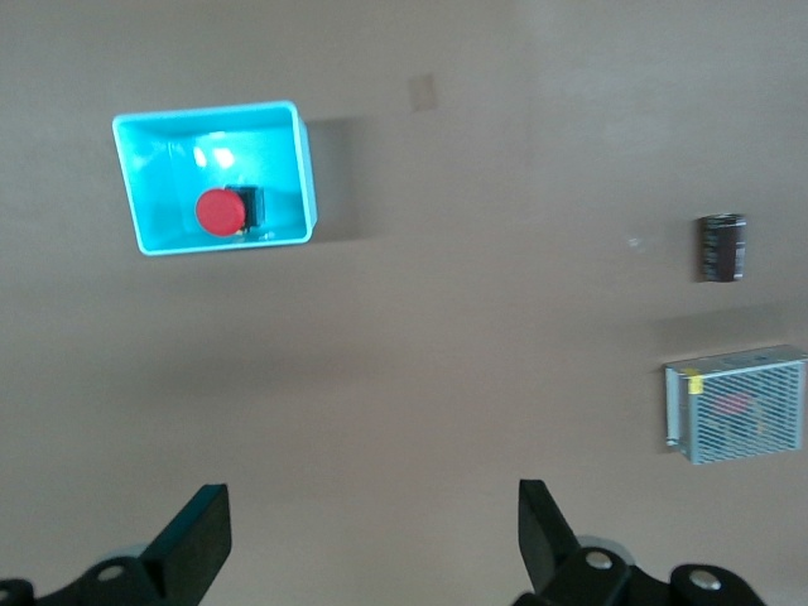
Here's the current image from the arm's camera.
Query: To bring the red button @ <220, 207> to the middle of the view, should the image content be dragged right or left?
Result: right
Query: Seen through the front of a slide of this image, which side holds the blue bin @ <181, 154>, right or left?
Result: left
